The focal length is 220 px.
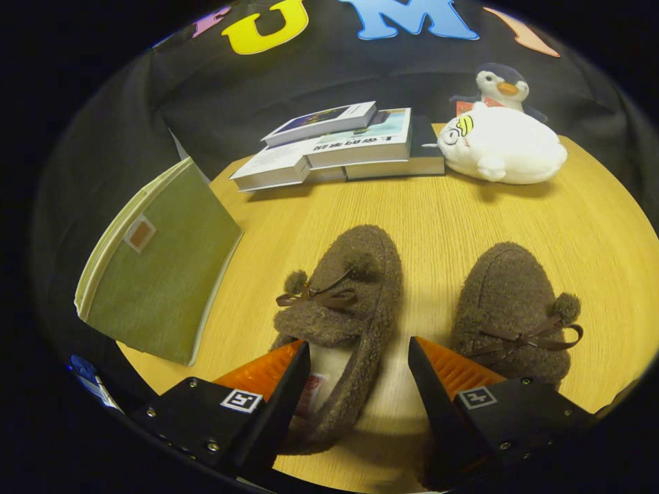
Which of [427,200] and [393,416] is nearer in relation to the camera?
[393,416]

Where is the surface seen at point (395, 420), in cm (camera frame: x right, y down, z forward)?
(4.7, 16.3, 12.4)

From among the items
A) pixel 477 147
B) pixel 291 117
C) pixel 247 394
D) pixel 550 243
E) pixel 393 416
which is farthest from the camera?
pixel 291 117

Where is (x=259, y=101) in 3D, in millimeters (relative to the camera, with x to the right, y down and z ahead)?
(-261, -564, 581)

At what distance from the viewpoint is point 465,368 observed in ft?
0.272

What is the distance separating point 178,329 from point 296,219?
0.822 feet

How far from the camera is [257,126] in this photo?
66.5 centimetres

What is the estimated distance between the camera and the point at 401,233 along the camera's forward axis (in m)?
0.249

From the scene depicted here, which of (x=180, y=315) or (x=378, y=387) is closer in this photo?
(x=378, y=387)

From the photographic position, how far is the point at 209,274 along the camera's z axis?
294 mm

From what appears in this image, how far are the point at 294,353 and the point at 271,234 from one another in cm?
24.5

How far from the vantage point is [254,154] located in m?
0.764

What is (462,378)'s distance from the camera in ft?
0.244

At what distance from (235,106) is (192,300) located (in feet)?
2.504

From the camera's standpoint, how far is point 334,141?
337 mm

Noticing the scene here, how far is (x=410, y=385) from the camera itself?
143 millimetres

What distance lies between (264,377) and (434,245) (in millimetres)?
210

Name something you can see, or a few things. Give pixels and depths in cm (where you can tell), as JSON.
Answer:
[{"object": "plush penguin", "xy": [501, 86]}, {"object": "wooden table", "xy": [436, 206], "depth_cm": 25.7}, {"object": "green fabric storage box", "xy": [158, 274]}, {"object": "white plush seal", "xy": [501, 148], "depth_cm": 18.9}]
